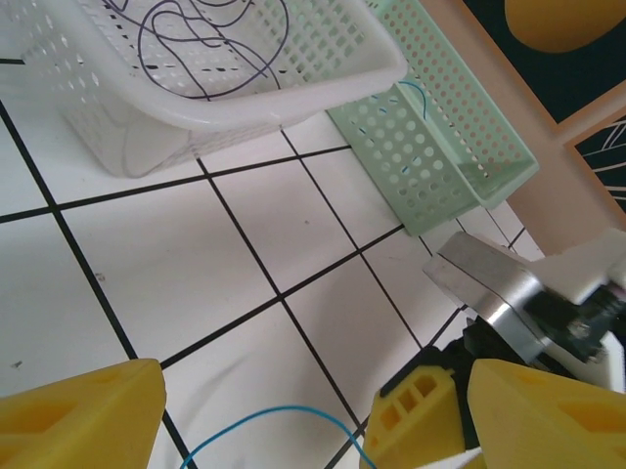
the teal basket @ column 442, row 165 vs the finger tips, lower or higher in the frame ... Higher.
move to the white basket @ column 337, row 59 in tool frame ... 2 centimetres to the right, 6 centimetres up, 30 centimetres forward.
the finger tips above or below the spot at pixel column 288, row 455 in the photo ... Above.
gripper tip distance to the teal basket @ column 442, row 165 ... 29 centimetres.
